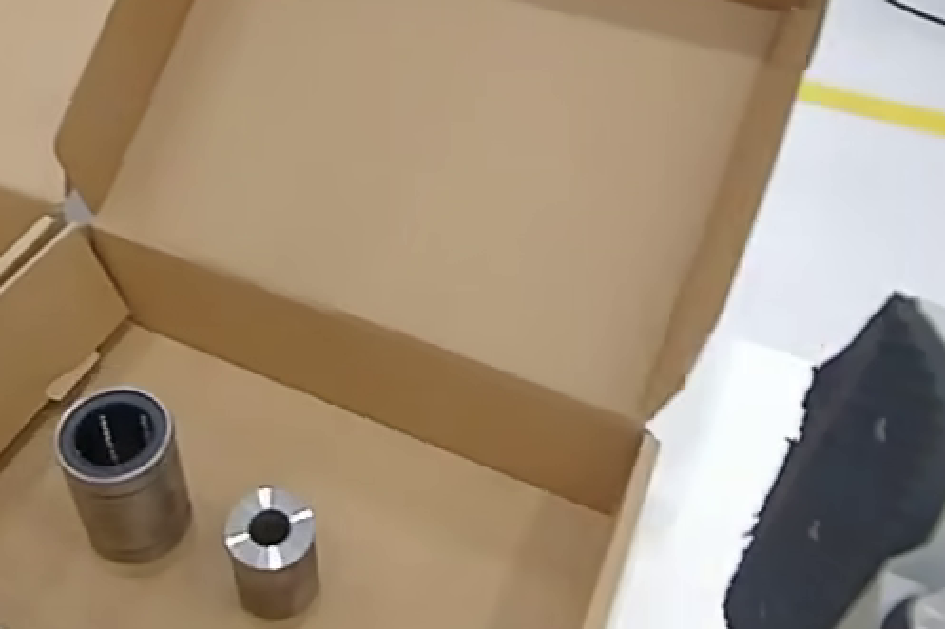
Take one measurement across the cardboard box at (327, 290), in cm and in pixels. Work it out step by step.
Actual size ≈ 30.3 cm
Endpoints: (92, 206), (655, 408)
Size in pixels = √((655 - 92)² + (408 - 206)²) = 598 px
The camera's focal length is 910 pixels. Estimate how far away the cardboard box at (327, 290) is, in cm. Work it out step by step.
Depth = focal length · actual size / size in pixels = 910 · 30.3 / 598 = 46.1 cm
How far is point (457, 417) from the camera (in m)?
0.444
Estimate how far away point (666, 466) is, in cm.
46.1
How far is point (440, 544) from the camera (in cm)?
42.6
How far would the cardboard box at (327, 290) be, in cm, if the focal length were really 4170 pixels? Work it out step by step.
Depth = focal length · actual size / size in pixels = 4170 · 30.3 / 598 = 211.3 cm
